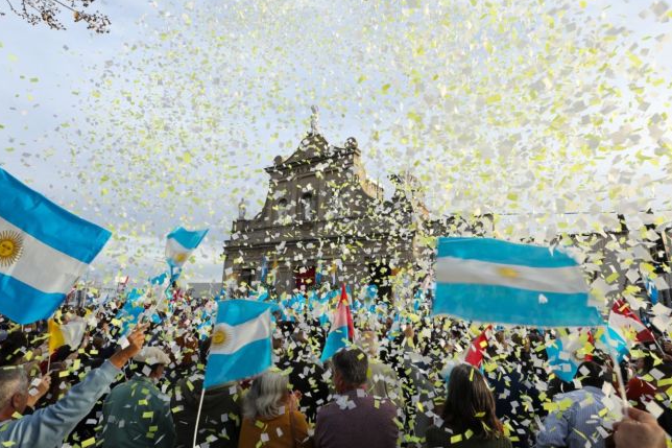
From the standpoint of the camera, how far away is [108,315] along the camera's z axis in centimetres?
1292

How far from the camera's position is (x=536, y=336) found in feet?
31.4

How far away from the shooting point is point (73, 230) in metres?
3.52

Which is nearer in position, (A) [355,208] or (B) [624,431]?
(B) [624,431]

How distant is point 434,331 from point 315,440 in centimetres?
586

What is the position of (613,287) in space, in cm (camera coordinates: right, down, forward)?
(211, 49, 320)

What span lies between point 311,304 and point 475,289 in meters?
10.5

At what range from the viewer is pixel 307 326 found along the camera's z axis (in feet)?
32.8

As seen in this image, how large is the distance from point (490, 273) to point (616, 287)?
123 cm

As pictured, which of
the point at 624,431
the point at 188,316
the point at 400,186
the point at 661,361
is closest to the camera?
the point at 624,431

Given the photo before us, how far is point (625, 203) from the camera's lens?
3651 mm

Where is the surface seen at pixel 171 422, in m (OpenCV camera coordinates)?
(-1.72, 2.07, 4.39)

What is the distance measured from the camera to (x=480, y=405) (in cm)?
322

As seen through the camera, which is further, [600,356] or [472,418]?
[600,356]

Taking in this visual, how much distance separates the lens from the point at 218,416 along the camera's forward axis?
166 inches

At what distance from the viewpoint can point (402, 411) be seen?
5.43 meters

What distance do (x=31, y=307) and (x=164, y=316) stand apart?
30.6ft

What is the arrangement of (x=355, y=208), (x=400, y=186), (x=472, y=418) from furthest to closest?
(x=355, y=208) > (x=400, y=186) > (x=472, y=418)

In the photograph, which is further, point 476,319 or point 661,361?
point 661,361

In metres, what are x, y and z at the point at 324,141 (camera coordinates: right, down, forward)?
(-0.84, -5.70, 28.81)

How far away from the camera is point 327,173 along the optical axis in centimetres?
3042

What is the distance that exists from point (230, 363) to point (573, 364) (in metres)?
3.87

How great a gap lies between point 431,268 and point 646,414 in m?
13.2
